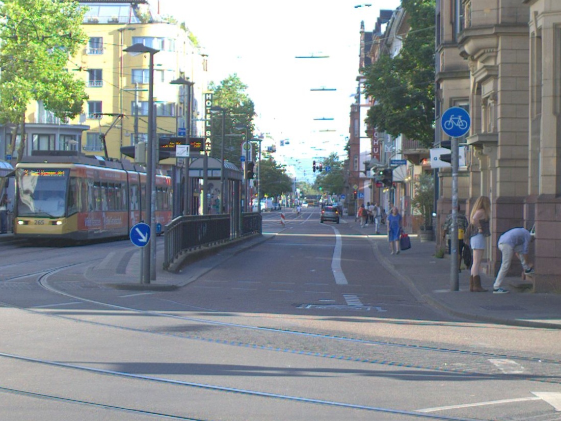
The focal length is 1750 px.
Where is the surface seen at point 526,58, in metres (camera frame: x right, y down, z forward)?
(5.46, -3.35, 38.65)

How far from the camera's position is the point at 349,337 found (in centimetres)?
1953

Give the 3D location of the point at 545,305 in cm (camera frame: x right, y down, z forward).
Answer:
(410, 145, 2697)

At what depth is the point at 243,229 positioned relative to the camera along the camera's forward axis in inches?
2342

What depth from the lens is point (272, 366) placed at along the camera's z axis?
1625cm

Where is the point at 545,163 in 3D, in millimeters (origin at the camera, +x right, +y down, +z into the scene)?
(4967, -873, 32701)

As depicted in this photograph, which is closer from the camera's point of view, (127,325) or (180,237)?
(127,325)

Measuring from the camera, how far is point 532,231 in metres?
31.3

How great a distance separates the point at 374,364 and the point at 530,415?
14.0 feet

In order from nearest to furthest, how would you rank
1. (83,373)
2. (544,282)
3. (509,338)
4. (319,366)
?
(83,373) < (319,366) < (509,338) < (544,282)

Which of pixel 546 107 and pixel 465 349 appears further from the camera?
pixel 546 107

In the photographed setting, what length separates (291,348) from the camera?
18.2 metres

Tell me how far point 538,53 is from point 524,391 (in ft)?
81.7

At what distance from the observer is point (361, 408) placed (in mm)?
12997

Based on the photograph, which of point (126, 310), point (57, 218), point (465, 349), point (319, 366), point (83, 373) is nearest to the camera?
point (83, 373)

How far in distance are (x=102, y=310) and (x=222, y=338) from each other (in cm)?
473

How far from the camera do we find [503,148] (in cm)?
3925

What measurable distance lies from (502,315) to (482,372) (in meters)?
9.12

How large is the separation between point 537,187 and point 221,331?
19717 millimetres

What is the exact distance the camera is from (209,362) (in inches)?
647

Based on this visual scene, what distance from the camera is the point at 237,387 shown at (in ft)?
47.8

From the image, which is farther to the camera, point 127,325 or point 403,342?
point 127,325

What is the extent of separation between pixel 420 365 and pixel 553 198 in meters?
15.1
